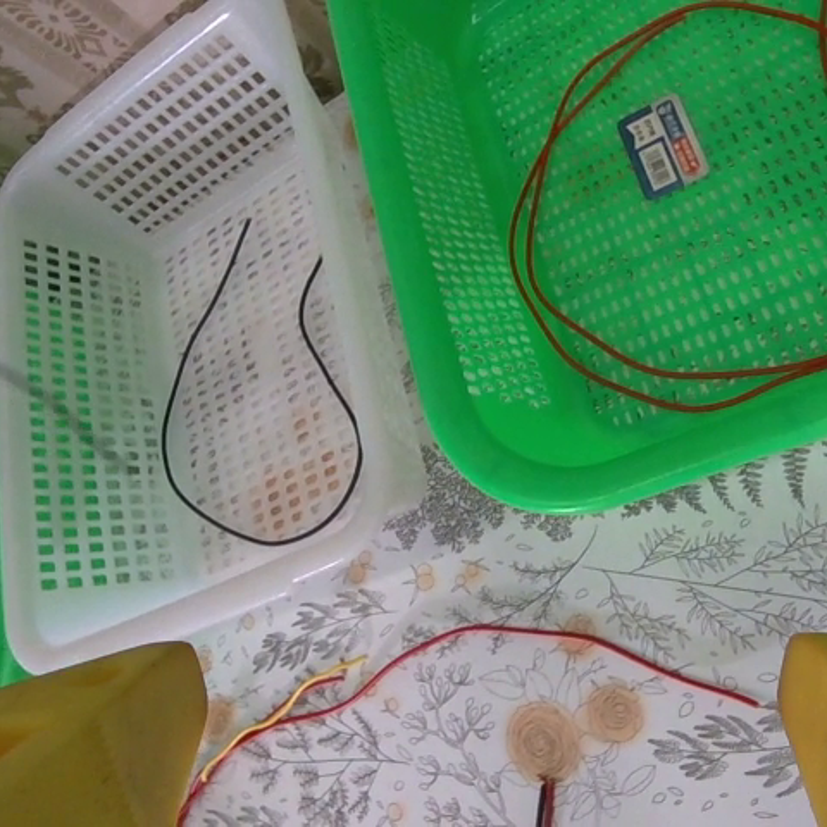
Which way should the camera pan to bring the white basket at pixel (209, 136) to the centre of the view, left or right?
A: right
B: left
=> B
Would rotating the camera to the left push the white basket at pixel (209, 136) further from the centre of view?
A: yes
B: no
=> B
